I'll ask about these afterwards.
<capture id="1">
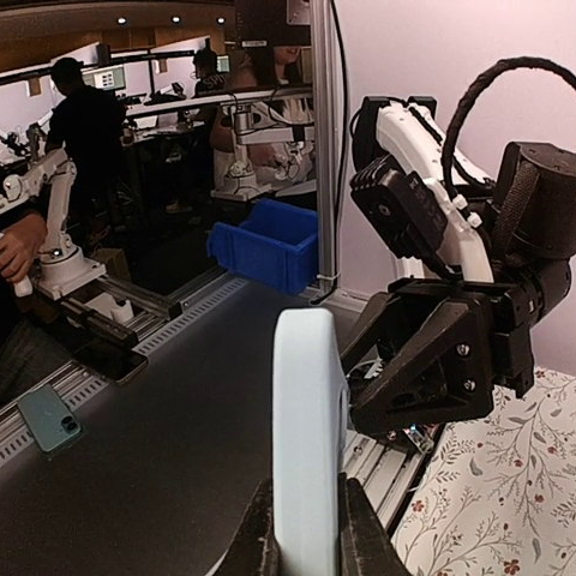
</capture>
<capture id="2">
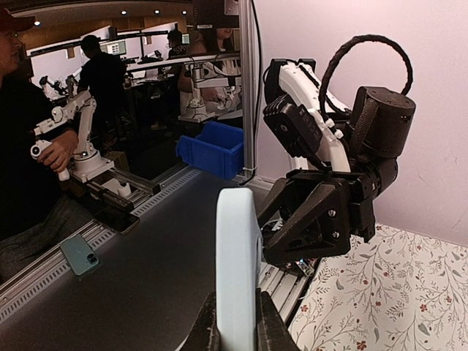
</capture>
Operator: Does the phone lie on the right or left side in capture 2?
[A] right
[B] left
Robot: B
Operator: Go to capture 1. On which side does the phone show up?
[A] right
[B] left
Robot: B
